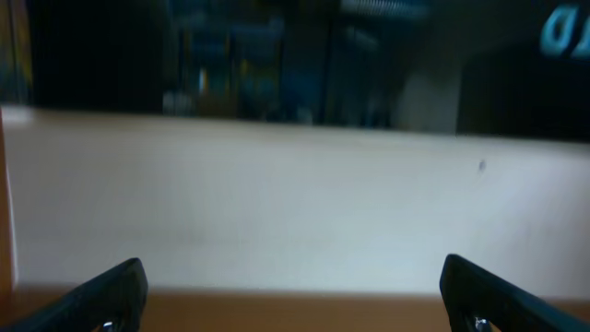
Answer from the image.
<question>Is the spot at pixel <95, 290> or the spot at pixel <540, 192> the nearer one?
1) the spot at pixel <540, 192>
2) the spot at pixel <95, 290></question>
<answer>2) the spot at pixel <95, 290></answer>
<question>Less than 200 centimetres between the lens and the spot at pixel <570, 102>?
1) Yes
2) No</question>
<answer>1) Yes</answer>
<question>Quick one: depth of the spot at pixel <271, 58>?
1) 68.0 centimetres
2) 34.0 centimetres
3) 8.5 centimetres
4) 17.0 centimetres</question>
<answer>1) 68.0 centimetres</answer>
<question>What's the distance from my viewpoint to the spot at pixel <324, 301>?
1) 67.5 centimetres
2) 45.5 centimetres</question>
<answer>1) 67.5 centimetres</answer>
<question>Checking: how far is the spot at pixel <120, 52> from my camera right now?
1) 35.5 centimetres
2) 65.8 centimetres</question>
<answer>2) 65.8 centimetres</answer>
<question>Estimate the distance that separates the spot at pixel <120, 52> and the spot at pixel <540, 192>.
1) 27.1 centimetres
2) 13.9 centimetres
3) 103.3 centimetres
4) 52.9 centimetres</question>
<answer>3) 103.3 centimetres</answer>
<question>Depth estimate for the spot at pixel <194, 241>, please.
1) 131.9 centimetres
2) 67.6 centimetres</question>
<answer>2) 67.6 centimetres</answer>
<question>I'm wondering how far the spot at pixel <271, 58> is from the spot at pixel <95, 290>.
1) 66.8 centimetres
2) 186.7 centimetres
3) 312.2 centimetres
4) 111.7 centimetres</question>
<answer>1) 66.8 centimetres</answer>
